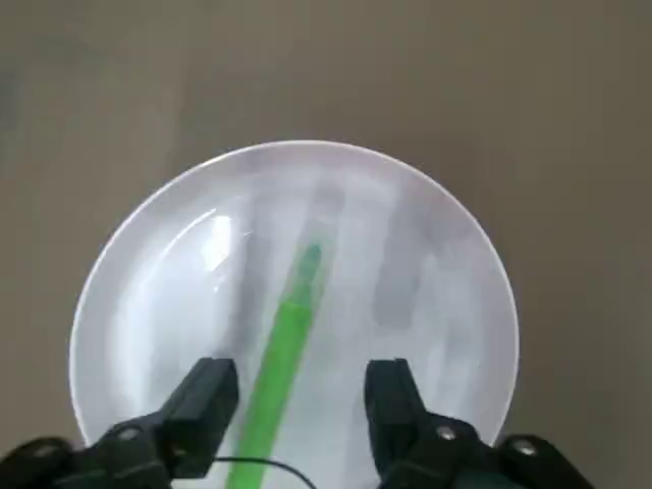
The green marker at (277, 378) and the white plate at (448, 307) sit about 82 mm from each other.
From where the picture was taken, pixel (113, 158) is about 159 mm away.
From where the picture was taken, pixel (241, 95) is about 161 mm away.
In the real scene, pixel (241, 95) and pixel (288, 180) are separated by 41 mm, point to point.
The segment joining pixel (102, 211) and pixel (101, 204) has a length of 3 mm.
